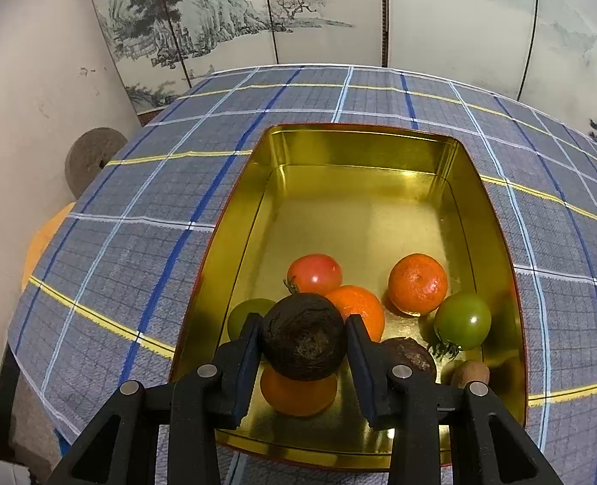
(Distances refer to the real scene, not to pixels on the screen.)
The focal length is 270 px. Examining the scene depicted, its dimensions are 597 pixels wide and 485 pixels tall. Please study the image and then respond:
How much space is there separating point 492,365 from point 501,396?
23mm

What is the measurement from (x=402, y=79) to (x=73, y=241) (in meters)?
0.590

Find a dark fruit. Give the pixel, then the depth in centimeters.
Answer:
(304, 343), 10.0 centimeters

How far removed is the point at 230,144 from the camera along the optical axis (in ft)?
0.992

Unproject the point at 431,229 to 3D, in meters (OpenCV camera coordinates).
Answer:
(0.109, -0.011, 0.196)

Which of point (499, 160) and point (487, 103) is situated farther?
point (487, 103)

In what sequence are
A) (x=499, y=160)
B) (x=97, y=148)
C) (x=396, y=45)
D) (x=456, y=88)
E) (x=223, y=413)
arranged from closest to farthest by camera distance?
(x=223, y=413) → (x=499, y=160) → (x=456, y=88) → (x=396, y=45) → (x=97, y=148)

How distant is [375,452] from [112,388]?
19.0 centimetres

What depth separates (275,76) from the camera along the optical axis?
17.76 inches

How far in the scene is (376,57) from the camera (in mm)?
691

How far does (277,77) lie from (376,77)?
0.188 m

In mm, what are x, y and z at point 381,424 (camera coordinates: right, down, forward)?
(24, 52, 60)

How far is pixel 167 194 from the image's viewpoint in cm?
26.0

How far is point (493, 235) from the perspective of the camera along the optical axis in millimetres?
138

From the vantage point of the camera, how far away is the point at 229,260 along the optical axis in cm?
17.3

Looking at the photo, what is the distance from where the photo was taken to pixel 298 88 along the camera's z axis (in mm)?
392

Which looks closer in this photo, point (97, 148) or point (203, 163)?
point (203, 163)

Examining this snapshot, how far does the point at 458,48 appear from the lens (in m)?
0.547
